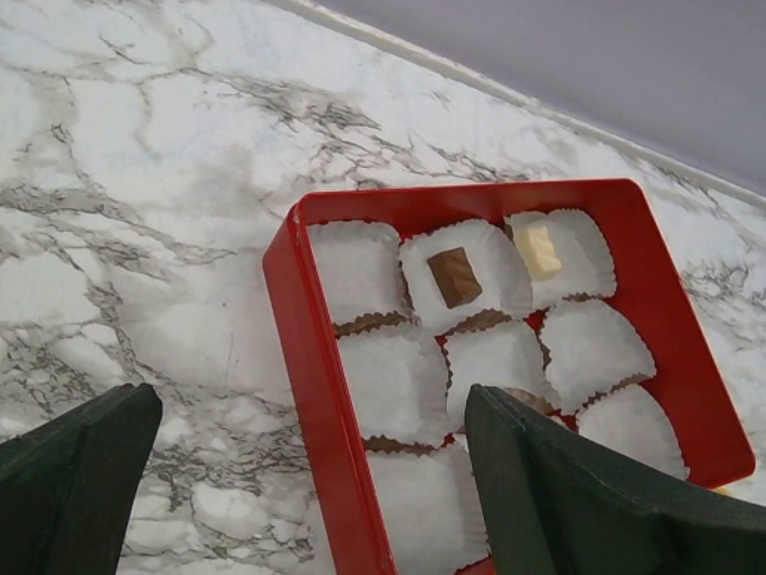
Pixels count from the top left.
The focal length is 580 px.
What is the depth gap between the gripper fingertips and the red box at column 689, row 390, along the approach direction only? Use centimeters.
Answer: That'd be 12.4 cm.
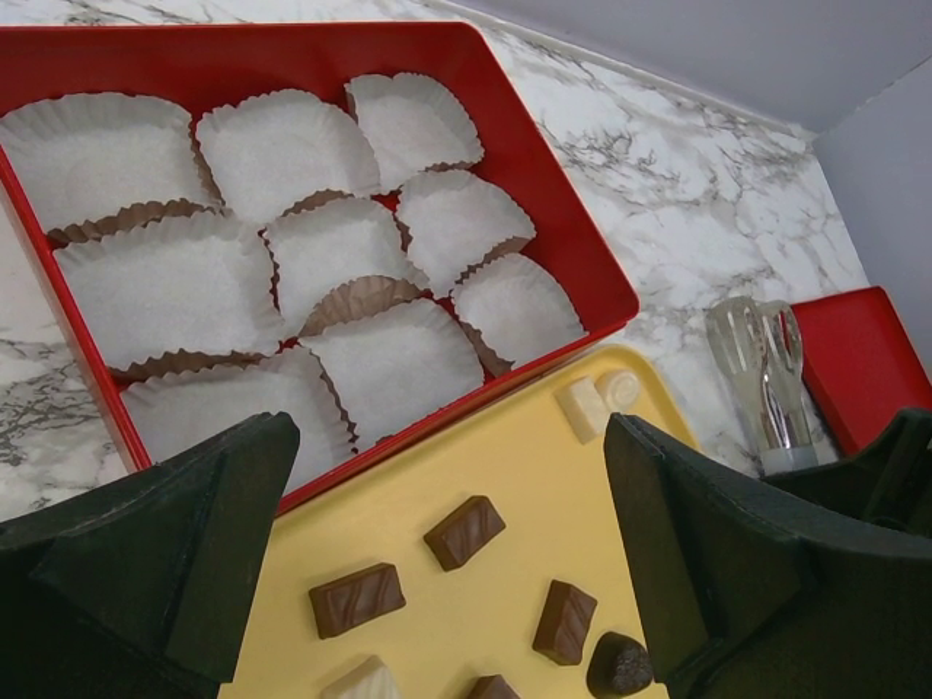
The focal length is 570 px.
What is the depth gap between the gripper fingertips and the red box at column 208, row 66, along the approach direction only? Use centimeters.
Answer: That'd be 19.2 cm.
